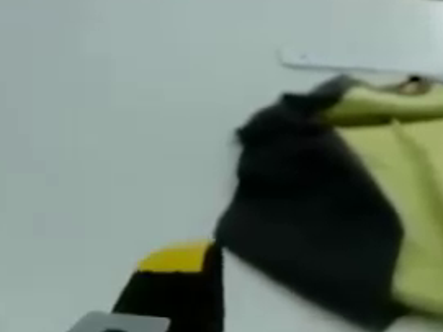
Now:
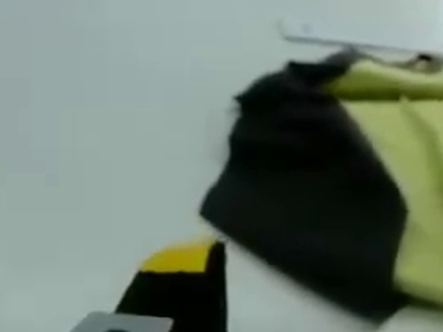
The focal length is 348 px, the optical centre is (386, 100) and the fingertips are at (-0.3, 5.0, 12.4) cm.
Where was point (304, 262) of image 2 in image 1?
[307, 279]
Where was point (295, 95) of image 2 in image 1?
[291, 126]
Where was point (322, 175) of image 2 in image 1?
[321, 200]
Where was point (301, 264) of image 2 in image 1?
[301, 277]
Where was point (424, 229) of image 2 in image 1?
[418, 244]
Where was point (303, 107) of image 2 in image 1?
[299, 137]
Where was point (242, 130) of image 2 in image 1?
[246, 163]
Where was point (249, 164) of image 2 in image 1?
[254, 195]
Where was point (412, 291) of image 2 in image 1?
[409, 302]
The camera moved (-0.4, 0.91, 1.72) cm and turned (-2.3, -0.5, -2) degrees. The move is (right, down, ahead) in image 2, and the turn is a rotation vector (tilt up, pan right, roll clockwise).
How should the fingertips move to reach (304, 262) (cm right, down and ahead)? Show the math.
In image 1: (307, 279)
Lens distortion: too large to triangulate
Depth ~ 15.7 cm
Right of the camera ~ -4.1 cm
Down from the camera ~ 8.1 cm
Offset = (right, down, depth) - fingertips = (-4.1, 8.1, 15.7) - (-0.3, 5.0, 12.4) = (-3.8, 3.1, 3.3) cm
Would the fingertips close on that exact spot? no
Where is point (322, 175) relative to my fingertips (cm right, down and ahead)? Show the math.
In image 1: (321, 200)
Lens distortion: small
With the camera's turn undone = (321, 200) rotated by (2.3, 0.5, 2) degrees = (322, 183)
Disparity in y = 183 - 175 = 8 px, too small to triangulate
Depth ~ 20.2 cm
Right of the camera ~ -3.8 cm
Down from the camera ~ 4.5 cm
Offset = (right, down, depth) - fingertips = (-3.8, 4.5, 20.2) - (-0.3, 5.0, 12.4) = (-3.5, -0.5, 7.8) cm
Would the fingertips close on that exact spot? no
